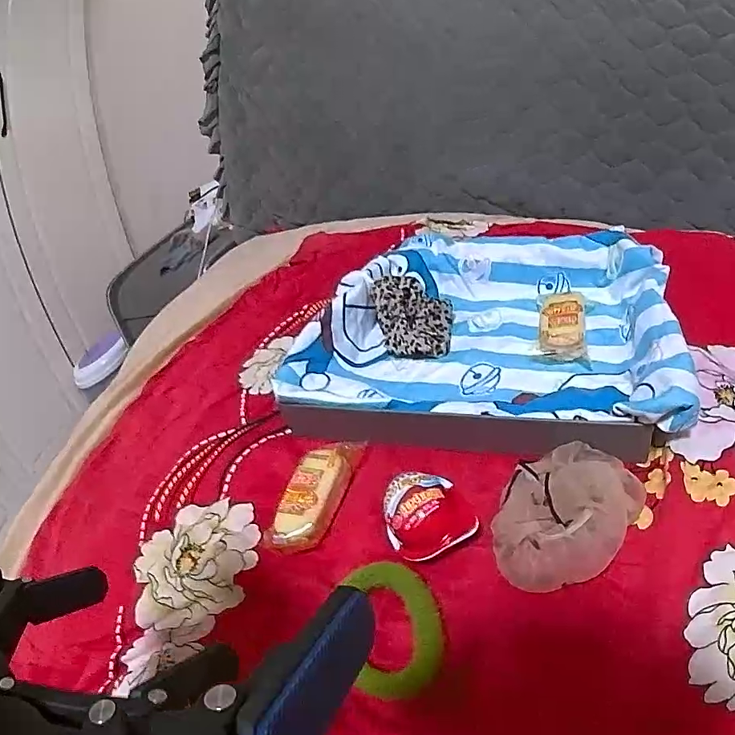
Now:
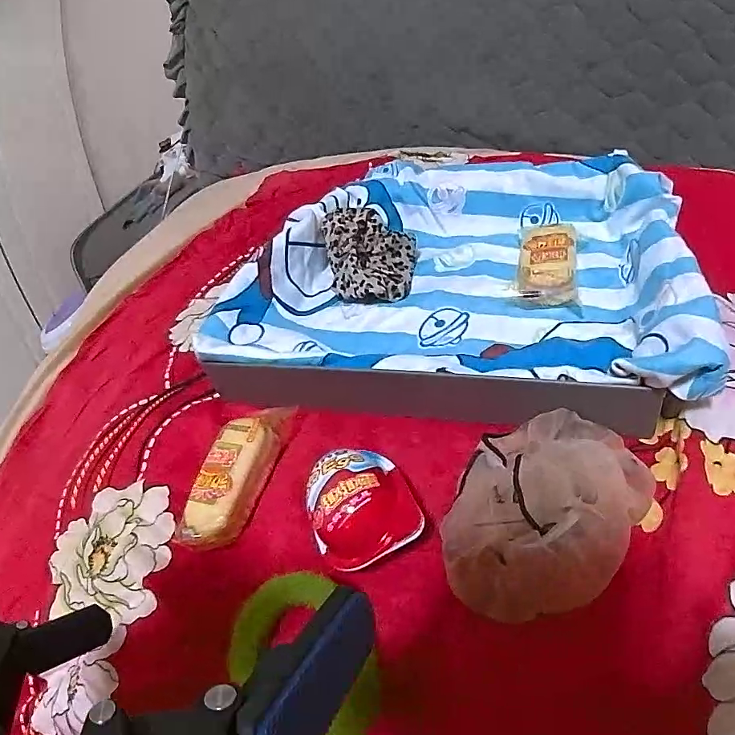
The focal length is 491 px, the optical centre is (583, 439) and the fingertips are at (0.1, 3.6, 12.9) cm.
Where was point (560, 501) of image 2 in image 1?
[578, 502]
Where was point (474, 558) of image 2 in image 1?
[517, 546]
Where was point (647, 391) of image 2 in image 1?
[640, 426]
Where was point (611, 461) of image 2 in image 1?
[614, 477]
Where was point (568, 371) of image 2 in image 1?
[581, 413]
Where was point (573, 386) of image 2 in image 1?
[585, 424]
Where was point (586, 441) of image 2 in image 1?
[595, 463]
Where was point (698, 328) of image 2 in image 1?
[676, 378]
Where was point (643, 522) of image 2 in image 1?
[638, 522]
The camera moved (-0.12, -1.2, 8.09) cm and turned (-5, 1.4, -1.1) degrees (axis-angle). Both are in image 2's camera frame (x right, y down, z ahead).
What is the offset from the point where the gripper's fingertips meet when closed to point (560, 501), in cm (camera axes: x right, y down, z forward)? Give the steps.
In image 1: (578, 502)
Lens distortion: small
Corrected for the turn = (578, 502) rotated by (5, -1.4, 1.1) degrees = (565, 459)
Parallax in y = 459 - 501 = -42 px
Pixels from centre = 459 - 439 = 20 px
Depth = (focal length * move down - pixels from centre * move ahead) / parallax = (491 * (-1.2) - 20 * 8.09) / (-42) = (-589.2 - 161.8) / (-42) = -751 / (-42) = 17.9 cm
Right of the camera = (x - centre x) * depth / focal length = (560 - 583) * 17.9 / 491 = -0.8 cm
Down from the camera = (y - centre y) * depth / focal length = (501 - 439) * 17.9 / 491 = 2.3 cm
Offset = (right, down, depth) - fingertips = (-0.8, 2.3, 17.9) - (0.1, 3.6, 12.9) = (-0.9, -1.3, 5.0) cm
If I closed now, would that point be between the fingertips? no
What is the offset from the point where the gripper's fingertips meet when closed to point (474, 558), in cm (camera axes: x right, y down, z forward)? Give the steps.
In image 1: (517, 546)
Lens distortion: small
Corrected for the turn = (517, 546) rotated by (5, -1.4, 1.1) degrees = (504, 501)
Parallax in y = 501 - 558 = -57 px
Pixels from centre = 501 - 439 = 62 px
Depth = (focal length * move down - pixels from centre * move ahead) / parallax = (491 * (-1.2) - 62 * 8.09) / (-57) = (-589.2 - 501.58) / (-57) = -1090.78 / (-57) = 19.1 cm
Right of the camera ≈ -4.4 cm
Down from the camera ≈ 4.8 cm
Offset = (right, down, depth) - fingertips = (-4.4, 4.8, 19.1) - (0.1, 3.6, 12.9) = (-4.5, 1.2, 6.2) cm
If I closed now, would that point be between the fingertips? no
